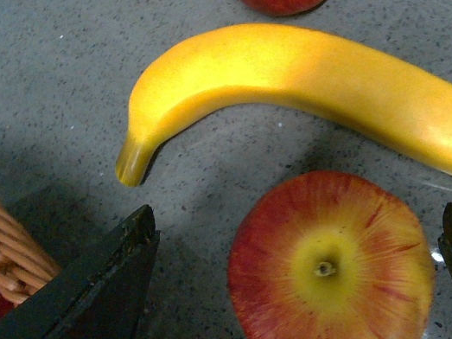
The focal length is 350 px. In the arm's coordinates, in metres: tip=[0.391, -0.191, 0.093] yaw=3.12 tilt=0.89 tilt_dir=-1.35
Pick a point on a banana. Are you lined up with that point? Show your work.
Banana: pixel (330, 92)
Spot straight below the gripper: (296, 212)
Error right in the picture: about 0.012 m
Error up in the picture: about 0.054 m
Picture right, in the arm's axes = (cos(yaw), sin(yaw)) = (cos(3.12), sin(3.12)) = (-1.000, 0.022)
Picture up, in the arm's axes = (-sin(yaw), cos(yaw)) = (-0.022, -1.000)
Move = error right * picture right + error up * picture up = 0.012 * (-1.000, 0.022) + 0.054 * (-0.022, -1.000) = (-0.013, -0.054) m
Goal = tip + move = (0.391, -0.191) + (-0.013, -0.054) = (0.378, -0.245) m
Distance to move = sqrt((-0.013)^2 + (-0.054)^2) = 0.056 m
Lined up (within 0.02 m)? 0.056 >= 0.02, so no
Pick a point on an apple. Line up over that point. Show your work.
Apple: pixel (330, 265)
Spot straight below the gripper: (296, 212)
Error right in the picture: about 0.010 m
Error up in the picture: about -0.016 m
Picture right, in the arm's axes = (cos(yaw), sin(yaw)) = (cos(3.12), sin(3.12)) = (-1.000, 0.022)
Picture up, in the arm's axes = (-sin(yaw), cos(yaw)) = (-0.022, -1.000)
Move = error right * picture right + error up * picture up = 0.010 * (-1.000, 0.022) + (-0.016) * (-0.022, -1.000) = (-0.010, 0.016) m
Goal = tip + move = (0.391, -0.191) + (-0.010, 0.016) = (0.381, -0.175) m
Distance to move = sqrt((-0.010)^2 + 0.016^2) = 0.019 m
Lined up to begin with (within 0.02 m)? 0.019 < 0.02, so yes
